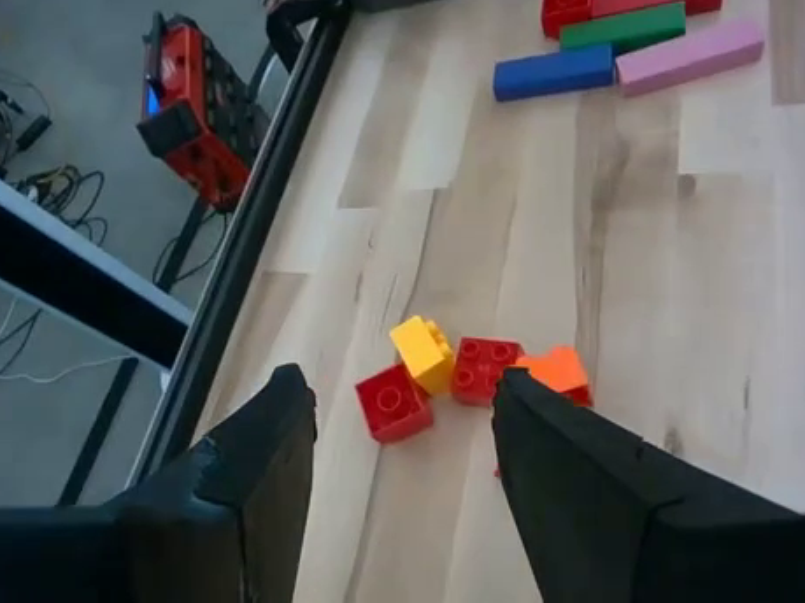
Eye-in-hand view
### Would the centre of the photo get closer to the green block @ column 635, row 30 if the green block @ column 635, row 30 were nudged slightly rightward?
No.

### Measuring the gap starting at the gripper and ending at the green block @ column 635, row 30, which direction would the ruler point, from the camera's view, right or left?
Right.

